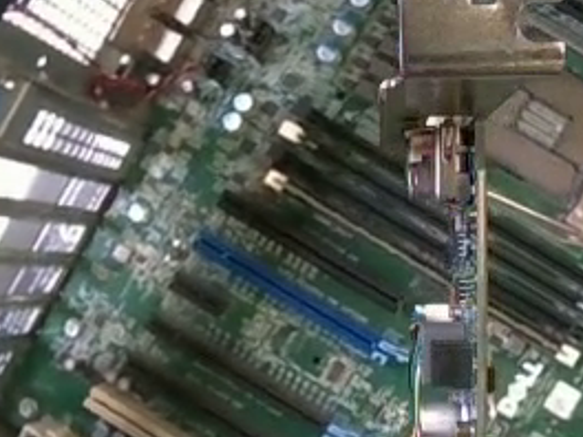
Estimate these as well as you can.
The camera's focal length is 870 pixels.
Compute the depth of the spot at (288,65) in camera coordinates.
From the viewpoint of this photo, the spot at (288,65) is 15.0 inches away.
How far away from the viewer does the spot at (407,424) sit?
The z-distance from the camera to the spot at (407,424) is 14.2 inches.
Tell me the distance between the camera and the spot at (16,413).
The spot at (16,413) has a depth from the camera of 15.5 inches.
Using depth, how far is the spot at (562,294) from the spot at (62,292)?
Straight-line distance, the spot at (562,294) to the spot at (62,292): 8.5 inches.
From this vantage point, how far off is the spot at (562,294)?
The camera sees the spot at (562,294) at a depth of 13.7 inches.
